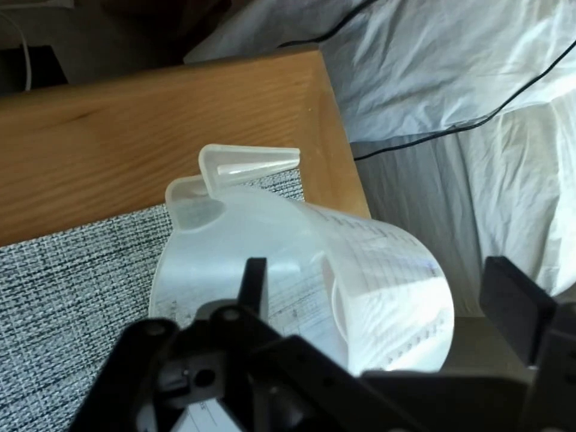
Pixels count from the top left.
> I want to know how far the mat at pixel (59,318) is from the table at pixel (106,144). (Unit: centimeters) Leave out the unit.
8.8
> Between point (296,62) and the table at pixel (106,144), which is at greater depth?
point (296,62)
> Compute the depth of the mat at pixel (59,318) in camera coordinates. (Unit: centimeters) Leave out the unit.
20.6
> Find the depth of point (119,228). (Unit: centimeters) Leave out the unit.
22.7
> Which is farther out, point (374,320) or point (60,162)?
point (60,162)
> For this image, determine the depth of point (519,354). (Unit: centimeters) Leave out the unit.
13.4
